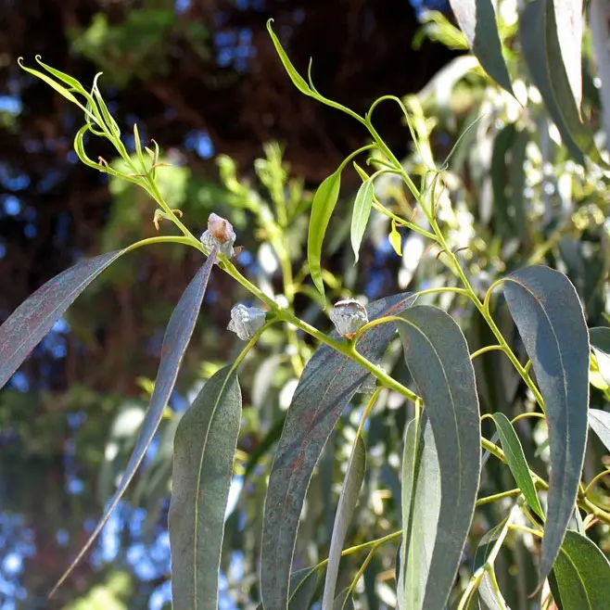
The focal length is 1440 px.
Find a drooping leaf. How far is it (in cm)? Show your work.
Position in the image: (161, 387)
Opposite edges: (50, 593), (217, 246)
Span in pixels = √((217 - 50)² + (593 - 246)²) = 385 px
Actual span ≈ 17.1 cm
Distance from the camera = focal length · actual span / span in pixels = 1440 · 17.1 / 385 = 64.0 cm
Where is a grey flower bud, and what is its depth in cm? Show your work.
Position in the image: (219, 235)
Opposite edges: (210, 214), (227, 258)
Span in pixels = √((227 - 210)² + (258 - 214)²) = 47 px
Actual span ≈ 2.2 cm
Distance from the camera = focal length · actual span / span in pixels = 1440 · 2.2 / 47 = 67.4 cm
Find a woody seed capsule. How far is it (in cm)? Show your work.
Position in the image: (349, 317)
Opposite edges: (347, 337), (350, 298)
Span in pixels = √((350 - 347)² + (337 - 298)²) = 39 px
Actual span ≈ 1.8 cm
Distance from the camera = focal length · actual span / span in pixels = 1440 · 1.8 / 39 = 66.5 cm
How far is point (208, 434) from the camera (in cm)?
72.7
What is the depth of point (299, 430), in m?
0.72
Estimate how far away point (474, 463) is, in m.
0.64
